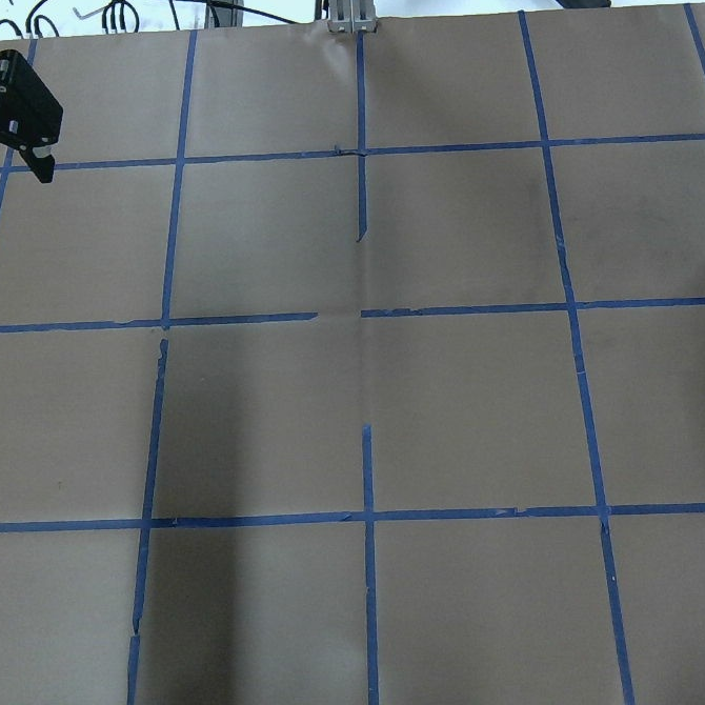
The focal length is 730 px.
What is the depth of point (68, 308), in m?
0.908
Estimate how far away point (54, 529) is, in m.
0.797
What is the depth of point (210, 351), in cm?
87.4
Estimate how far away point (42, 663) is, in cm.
74.1
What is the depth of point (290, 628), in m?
0.745
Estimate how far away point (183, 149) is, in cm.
99.8
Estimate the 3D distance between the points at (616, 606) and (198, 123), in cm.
78.6
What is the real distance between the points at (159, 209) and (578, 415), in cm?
57.9
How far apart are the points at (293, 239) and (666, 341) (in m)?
0.465
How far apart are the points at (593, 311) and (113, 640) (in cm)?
63.8
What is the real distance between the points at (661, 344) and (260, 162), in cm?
55.3
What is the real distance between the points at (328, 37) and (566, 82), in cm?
34.2
